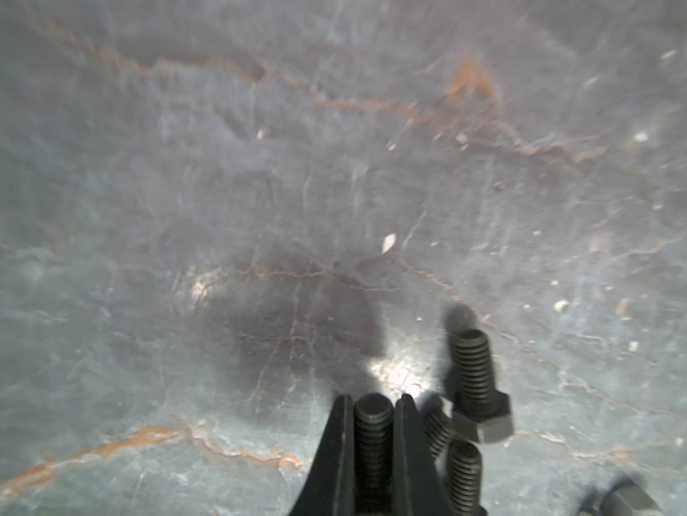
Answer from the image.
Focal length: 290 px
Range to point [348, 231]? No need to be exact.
101 mm.
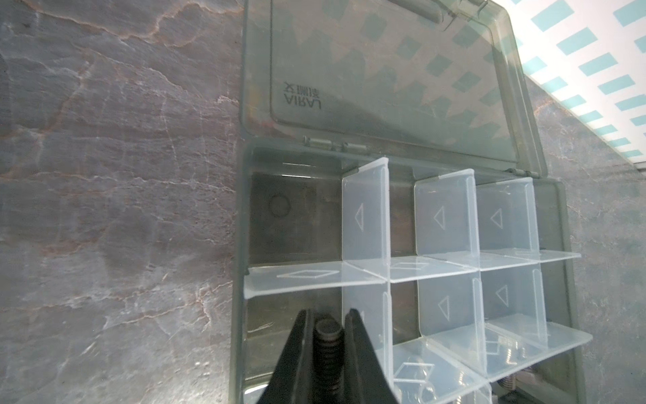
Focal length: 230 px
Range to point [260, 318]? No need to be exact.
145 mm.
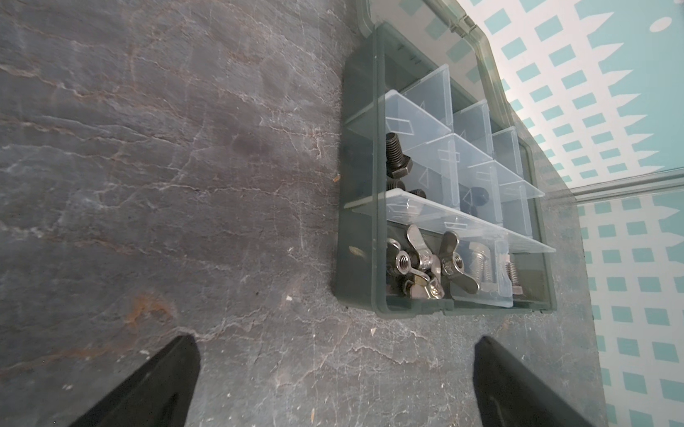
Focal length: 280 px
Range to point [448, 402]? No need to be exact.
260 mm.
